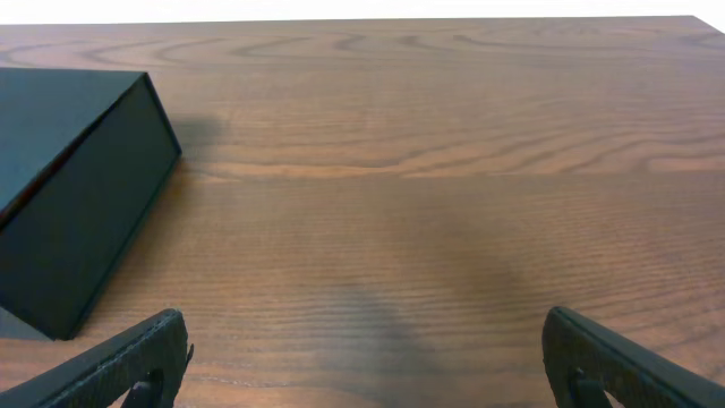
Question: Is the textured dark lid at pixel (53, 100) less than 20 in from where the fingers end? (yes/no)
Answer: yes

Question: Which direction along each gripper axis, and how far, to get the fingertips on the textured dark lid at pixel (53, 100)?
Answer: left by 8.2 in, up by 1.3 in, forward by 7.0 in

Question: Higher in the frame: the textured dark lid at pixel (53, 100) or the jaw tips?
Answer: the textured dark lid at pixel (53, 100)

